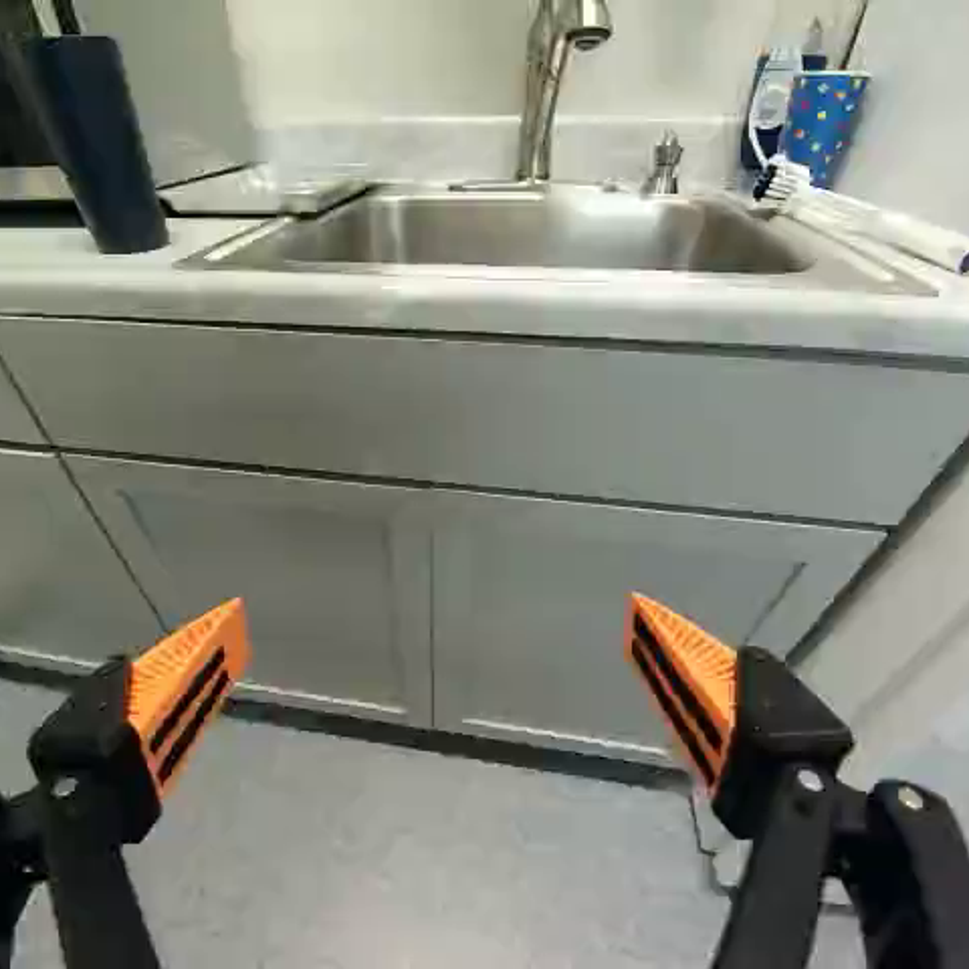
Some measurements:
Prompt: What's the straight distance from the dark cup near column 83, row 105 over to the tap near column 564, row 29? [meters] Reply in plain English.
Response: The distance separating the dark cup near column 83, row 105 and the tap near column 564, row 29 is roughly 0.487 m.

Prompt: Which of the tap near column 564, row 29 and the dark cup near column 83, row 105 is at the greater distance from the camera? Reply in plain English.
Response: Depth comparison of the tap near column 564, row 29 and the dark cup near column 83, row 105: the farther is the tap.

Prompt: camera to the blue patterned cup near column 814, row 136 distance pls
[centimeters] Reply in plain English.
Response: Looking through the camera, the blue patterned cup near column 814, row 136 is about 60.7 cm away.

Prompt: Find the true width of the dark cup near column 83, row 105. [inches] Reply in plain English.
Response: The width across the dark cup near column 83, row 105 works out to 3.1 in.

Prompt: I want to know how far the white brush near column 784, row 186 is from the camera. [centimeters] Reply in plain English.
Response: Seen from the camera, the white brush near column 784, row 186 lies at a depth of 54.8 cm.

